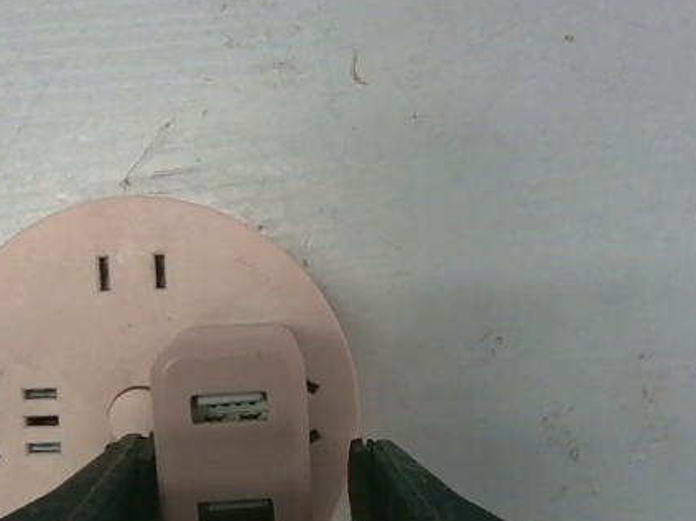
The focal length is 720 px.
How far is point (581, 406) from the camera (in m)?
0.19
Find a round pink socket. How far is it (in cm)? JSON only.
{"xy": [37, 331], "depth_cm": 16.2}
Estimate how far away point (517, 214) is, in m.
0.18
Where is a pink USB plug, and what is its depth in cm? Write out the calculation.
Location: (231, 444)
Edges: (157, 454), (311, 446)
Apparent size = sqrt((311 - 157)^2 + (454 - 446)^2) = 154 px
Real size ≈ 2.8 cm
Distance from the camera = focal length * real size / apparent size = 720 * 2.8 / 154 = 13.1 cm
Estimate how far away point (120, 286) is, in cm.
16.0
